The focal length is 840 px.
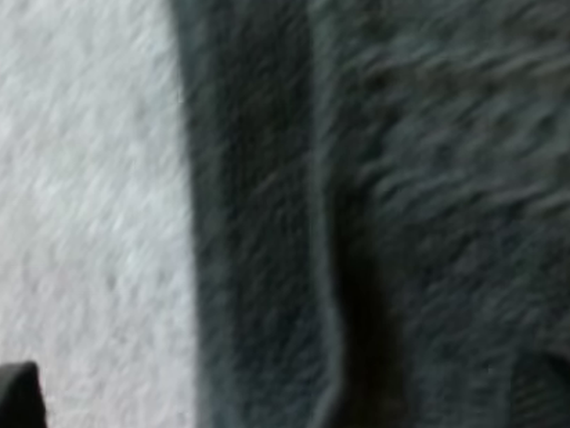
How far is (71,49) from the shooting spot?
0.178m

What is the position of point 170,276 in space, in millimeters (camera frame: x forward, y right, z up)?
(181, -25, -14)

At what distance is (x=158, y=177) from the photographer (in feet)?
0.576

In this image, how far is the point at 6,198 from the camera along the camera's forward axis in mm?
197

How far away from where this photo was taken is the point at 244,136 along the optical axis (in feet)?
0.530

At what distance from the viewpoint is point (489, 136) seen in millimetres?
142

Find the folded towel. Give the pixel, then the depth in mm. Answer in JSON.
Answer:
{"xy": [430, 158], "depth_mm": 147}

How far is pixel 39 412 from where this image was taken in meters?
0.103

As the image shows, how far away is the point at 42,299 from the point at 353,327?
0.082 meters

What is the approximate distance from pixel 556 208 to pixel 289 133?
48mm

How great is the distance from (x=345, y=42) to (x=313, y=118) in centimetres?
1.5

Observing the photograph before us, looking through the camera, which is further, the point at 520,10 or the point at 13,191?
the point at 13,191

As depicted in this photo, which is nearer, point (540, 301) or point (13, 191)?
point (540, 301)

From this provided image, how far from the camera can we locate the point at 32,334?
0.676 feet

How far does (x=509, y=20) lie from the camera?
13.6 cm

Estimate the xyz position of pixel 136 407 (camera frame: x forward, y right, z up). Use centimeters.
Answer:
(20.0, -3.6, -4.6)
